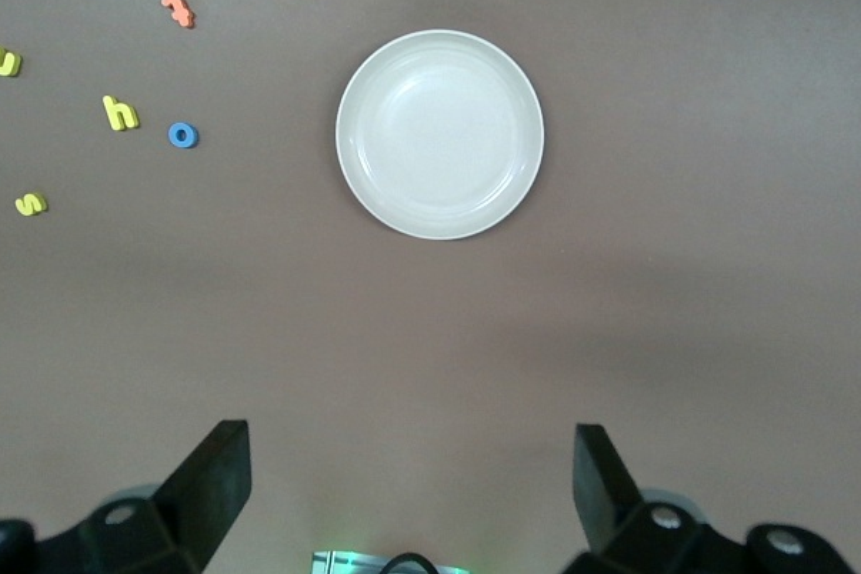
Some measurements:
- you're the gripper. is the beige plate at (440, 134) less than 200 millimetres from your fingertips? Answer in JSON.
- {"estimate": false}
